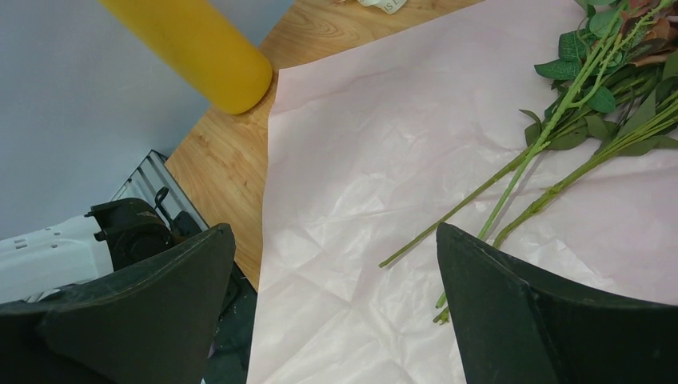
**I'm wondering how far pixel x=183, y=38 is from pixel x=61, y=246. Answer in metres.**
That's roughly 0.297 metres.

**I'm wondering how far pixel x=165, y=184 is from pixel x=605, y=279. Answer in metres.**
That's roughly 0.637 metres.

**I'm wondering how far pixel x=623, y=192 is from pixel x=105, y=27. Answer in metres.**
That's roughly 0.712 metres.

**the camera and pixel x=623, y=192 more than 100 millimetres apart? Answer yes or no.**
yes

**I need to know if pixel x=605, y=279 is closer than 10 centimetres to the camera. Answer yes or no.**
no

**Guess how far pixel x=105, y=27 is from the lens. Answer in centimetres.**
About 53.9 centimetres from the camera.

